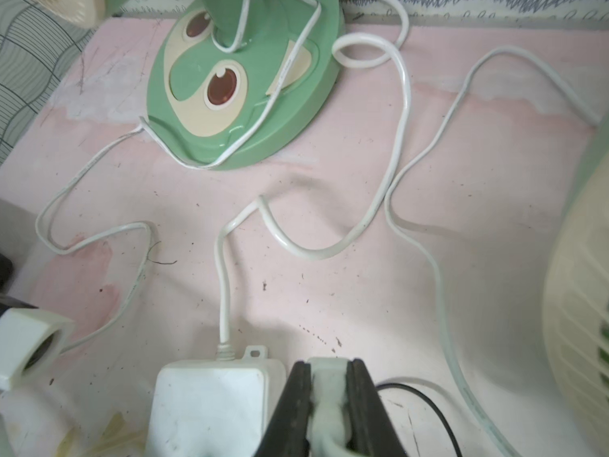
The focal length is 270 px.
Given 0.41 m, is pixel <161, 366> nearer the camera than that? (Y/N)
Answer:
Y
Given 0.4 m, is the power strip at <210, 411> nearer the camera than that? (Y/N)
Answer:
Y
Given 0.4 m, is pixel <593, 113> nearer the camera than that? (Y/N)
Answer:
Y
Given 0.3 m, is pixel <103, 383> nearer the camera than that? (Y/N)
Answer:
Y
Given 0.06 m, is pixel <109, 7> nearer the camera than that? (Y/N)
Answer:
N
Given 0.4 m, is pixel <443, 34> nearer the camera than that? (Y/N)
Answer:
Y
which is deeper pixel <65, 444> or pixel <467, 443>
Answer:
Pixel <65, 444>, I'd say.
